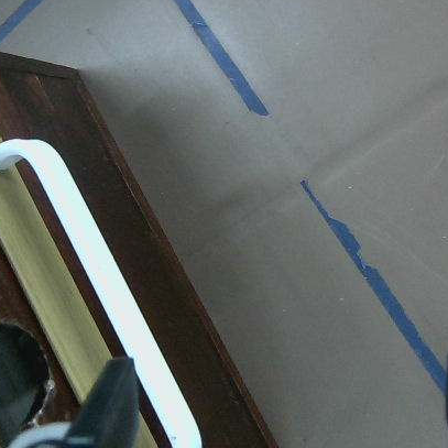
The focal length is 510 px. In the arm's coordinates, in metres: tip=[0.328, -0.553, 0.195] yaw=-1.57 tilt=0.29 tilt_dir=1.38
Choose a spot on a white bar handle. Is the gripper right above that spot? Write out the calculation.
White bar handle: at (167, 401)
Spot straight below the gripper: (350, 258)
Error right in the image ≈ -0.060 m
Error up in the image ≈ -0.033 m
Image right, in the arm's axes = (cos(yaw), sin(yaw)) = (cos(-1.57), sin(-1.57)) = (0.001, -1.000)
Image up, in the arm's axes = (-sin(yaw), cos(yaw)) = (1.000, 0.001)
Move = error right · image right + error up · image up = -0.060 · (0.001, -1.000) + (-0.033) · (1.000, 0.001) = (-0.033, 0.060) m
Goal = tip + move = (0.328, -0.553) + (-0.033, 0.060) = (0.295, -0.493) m
Distance to move = √((-0.033)² + 0.060²) = 0.068 m
Lined up (within 0.02 m)? 0.068 ≥ 0.02, so no
